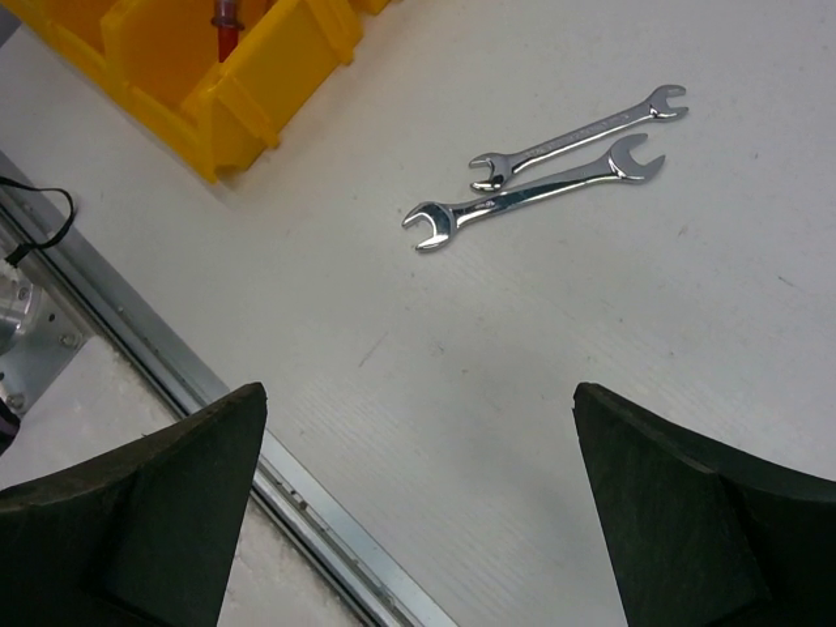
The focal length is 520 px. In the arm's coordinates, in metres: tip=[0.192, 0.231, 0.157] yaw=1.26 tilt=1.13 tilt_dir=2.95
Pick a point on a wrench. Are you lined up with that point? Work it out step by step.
Wrench: pixel (655, 110)
Spot straight below the gripper: (492, 431)
Offset right in the image ≈ 0.116 m
Offset up in the image ≈ 0.200 m
Image right, in the arm's axes = (cos(yaw), sin(yaw)) = (cos(1.26), sin(1.26)) = (0.306, 0.952)
Image up, in the arm's axes = (-sin(yaw), cos(yaw)) = (-0.952, 0.306)
Move = offset right · image right + offset up · image up = 0.116 · (0.306, 0.952) + 0.200 · (-0.952, 0.306) = (-0.155, 0.172) m
Target = tip + move = (0.192, 0.231) + (-0.155, 0.172) = (0.037, 0.403) m
Length of the move = √((-0.155)² + 0.172²) = 0.232 m
Lined up (within 0.02 m)? 0.232 ≥ 0.02, so no
